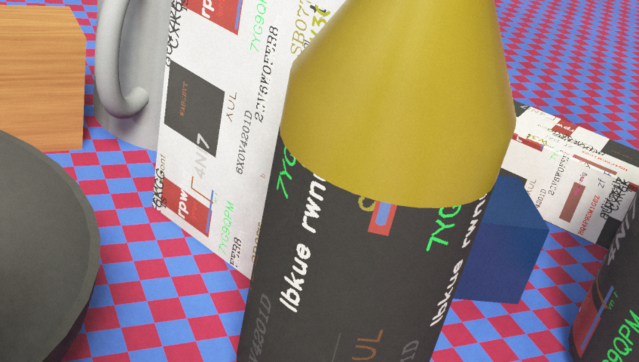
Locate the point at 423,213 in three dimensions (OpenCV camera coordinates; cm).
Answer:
(2.5, 0.8, 18.8)

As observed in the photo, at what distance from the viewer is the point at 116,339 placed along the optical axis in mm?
268

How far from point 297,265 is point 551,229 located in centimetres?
22.3

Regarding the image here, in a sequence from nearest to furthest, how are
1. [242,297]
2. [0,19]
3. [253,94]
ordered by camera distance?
[253,94] < [242,297] < [0,19]

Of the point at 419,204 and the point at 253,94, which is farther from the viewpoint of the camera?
the point at 253,94

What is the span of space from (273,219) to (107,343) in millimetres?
94

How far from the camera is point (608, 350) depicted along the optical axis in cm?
27.6

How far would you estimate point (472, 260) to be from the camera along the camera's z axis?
31.5cm

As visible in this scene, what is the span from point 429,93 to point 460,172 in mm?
22

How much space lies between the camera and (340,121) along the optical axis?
7.09 inches

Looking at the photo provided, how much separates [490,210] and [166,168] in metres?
0.137

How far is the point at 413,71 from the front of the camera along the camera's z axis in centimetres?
17.6

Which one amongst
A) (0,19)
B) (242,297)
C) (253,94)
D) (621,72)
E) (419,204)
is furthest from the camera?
(621,72)

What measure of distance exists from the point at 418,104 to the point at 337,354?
0.252 ft

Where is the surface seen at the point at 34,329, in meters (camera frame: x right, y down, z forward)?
(-0.089, 0.047, 0.239)

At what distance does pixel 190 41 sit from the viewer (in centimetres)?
29.0

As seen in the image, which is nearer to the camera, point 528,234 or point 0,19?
point 528,234

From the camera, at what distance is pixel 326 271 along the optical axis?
199 millimetres

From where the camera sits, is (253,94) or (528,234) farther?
(528,234)

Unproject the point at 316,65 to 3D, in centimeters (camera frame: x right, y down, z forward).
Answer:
(-0.1, -2.8, 18.8)

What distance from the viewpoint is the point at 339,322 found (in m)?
0.206

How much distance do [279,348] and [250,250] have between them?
0.087 metres

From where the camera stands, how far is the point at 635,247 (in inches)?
10.42
